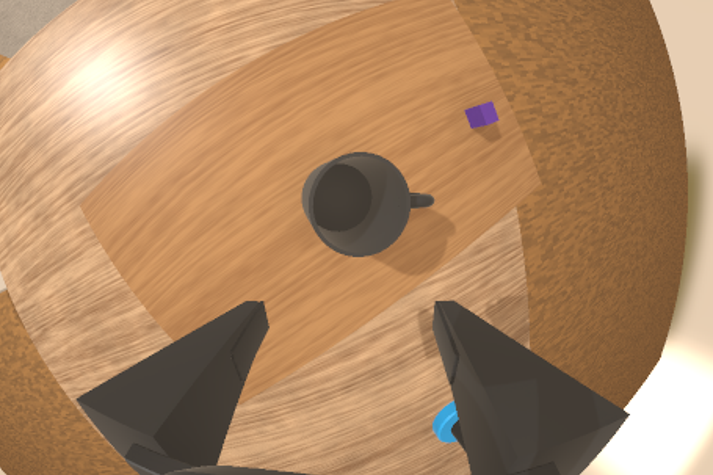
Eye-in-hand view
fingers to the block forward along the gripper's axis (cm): 20.8
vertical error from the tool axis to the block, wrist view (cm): 10.2 up
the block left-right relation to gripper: right
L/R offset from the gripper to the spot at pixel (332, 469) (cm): 5.5 left
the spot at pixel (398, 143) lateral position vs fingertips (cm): 3.8 right
